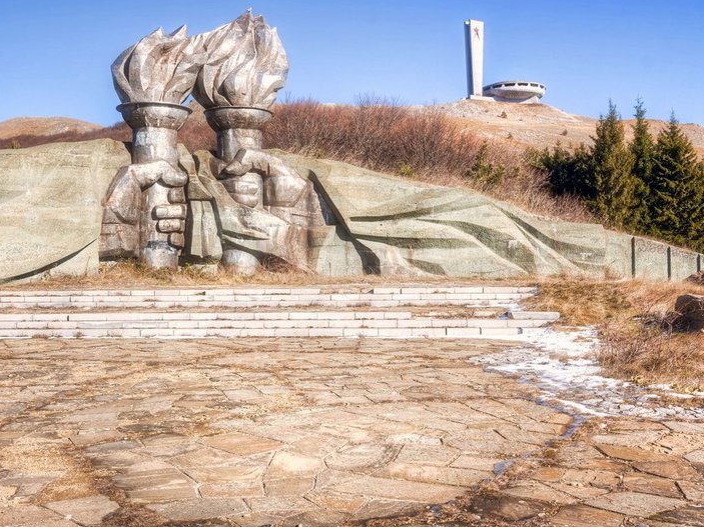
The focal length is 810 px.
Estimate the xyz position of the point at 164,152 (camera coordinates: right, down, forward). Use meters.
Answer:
(-3.16, -1.87, 13.52)

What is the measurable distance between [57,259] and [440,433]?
980 centimetres

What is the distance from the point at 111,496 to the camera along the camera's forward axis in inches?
119

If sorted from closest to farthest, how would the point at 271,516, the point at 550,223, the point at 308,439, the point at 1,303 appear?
the point at 271,516 → the point at 308,439 → the point at 1,303 → the point at 550,223

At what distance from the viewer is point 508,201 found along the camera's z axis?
49.6 ft

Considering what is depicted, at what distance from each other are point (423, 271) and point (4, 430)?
1028 cm

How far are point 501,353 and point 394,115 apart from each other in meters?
15.4

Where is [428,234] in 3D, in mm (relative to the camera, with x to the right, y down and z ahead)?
(1306, -500, 13861)

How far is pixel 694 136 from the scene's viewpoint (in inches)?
2329

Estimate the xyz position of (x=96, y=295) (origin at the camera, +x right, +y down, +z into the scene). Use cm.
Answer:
(-330, 41, 1040)

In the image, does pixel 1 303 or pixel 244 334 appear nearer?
pixel 244 334

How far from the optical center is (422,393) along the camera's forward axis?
16.8 ft

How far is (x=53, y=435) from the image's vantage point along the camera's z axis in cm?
398

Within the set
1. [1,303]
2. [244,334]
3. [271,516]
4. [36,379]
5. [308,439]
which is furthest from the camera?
[1,303]

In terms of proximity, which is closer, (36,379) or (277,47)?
(36,379)

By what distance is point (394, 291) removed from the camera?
1057 centimetres

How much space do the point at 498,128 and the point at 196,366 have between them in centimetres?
4517

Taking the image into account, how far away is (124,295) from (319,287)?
2.61 m

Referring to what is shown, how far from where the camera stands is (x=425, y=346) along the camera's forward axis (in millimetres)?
7337

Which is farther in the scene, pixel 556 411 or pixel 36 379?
pixel 36 379

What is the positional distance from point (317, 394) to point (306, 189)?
935 cm

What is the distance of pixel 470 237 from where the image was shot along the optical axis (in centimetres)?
1390

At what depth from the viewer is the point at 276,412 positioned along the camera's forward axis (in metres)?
4.52
